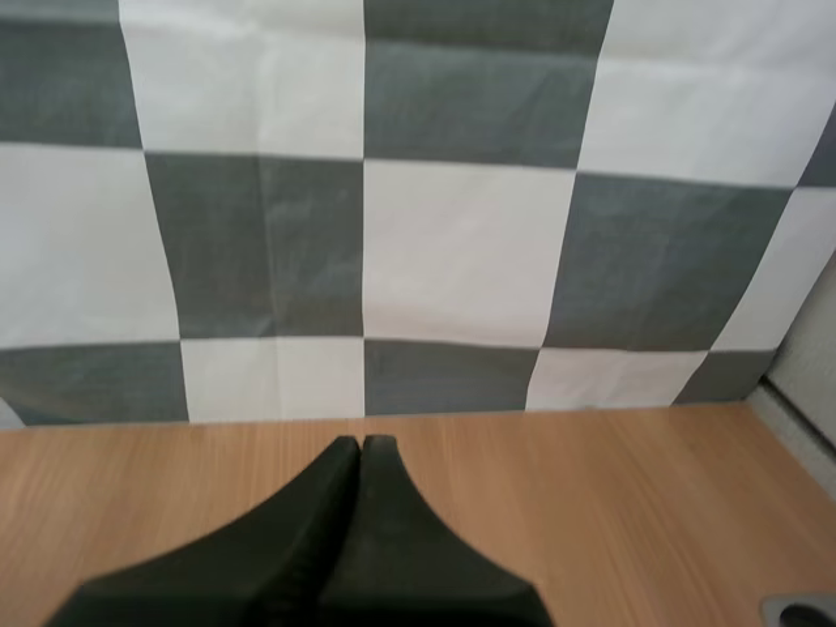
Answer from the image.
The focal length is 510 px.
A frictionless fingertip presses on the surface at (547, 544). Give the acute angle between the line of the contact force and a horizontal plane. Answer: 90°.
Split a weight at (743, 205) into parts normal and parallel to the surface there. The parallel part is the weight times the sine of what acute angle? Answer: 85°.
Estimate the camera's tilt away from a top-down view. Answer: 54°.
